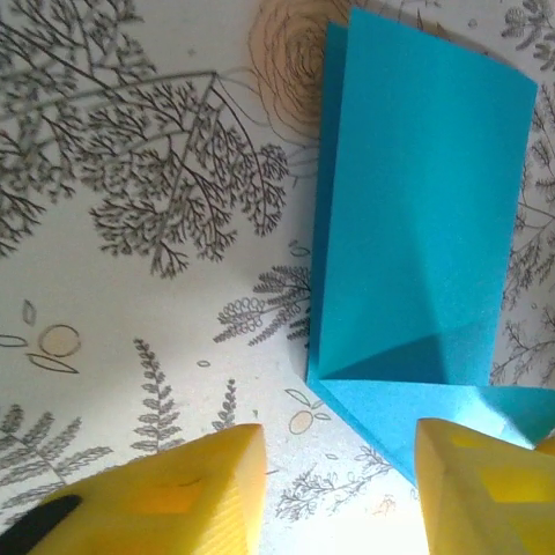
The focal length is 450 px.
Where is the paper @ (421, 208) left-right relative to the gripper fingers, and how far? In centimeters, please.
right by 2.6

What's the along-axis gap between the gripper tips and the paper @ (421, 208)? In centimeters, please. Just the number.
6.9

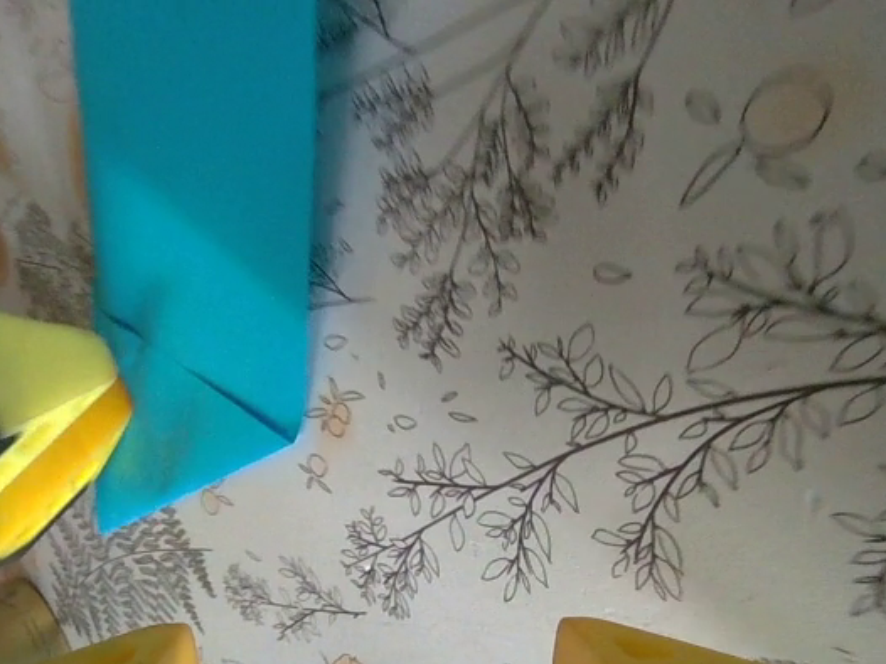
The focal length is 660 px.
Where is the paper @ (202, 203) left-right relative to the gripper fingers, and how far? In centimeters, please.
left by 3.9

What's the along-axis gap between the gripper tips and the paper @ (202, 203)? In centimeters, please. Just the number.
8.9

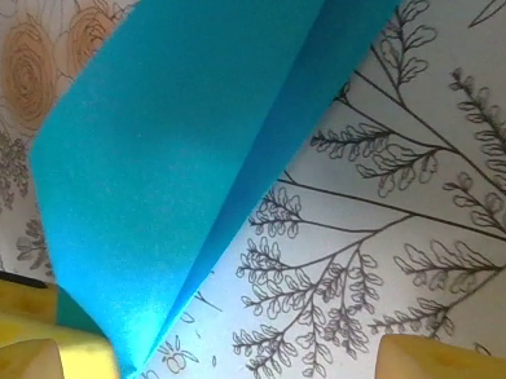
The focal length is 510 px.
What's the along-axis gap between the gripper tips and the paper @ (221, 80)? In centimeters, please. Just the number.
3.3

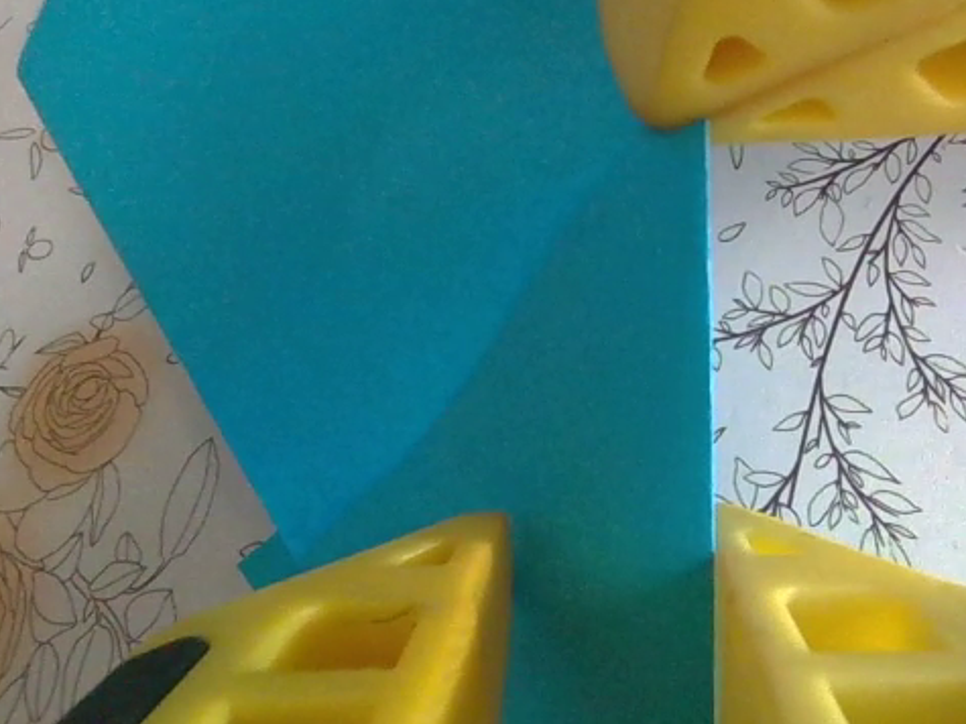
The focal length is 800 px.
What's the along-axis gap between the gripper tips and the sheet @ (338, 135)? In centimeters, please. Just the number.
4.5

